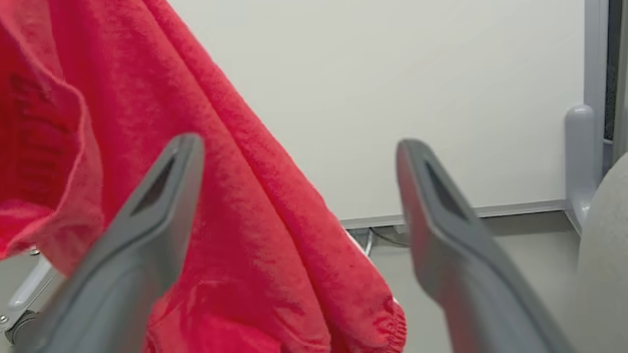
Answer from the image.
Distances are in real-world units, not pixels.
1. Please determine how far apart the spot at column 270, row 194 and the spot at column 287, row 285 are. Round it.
4 centimeters.
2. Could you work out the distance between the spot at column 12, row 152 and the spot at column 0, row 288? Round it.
109 centimeters.
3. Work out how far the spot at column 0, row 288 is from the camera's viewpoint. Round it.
104 centimeters.
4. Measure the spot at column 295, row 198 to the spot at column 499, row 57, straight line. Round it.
58 centimeters.
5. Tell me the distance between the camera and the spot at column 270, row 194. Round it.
19 centimeters.
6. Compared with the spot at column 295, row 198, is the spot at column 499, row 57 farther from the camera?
Yep.
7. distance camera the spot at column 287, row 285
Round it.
19 centimeters.
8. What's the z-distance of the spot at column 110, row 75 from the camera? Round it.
15 centimeters.
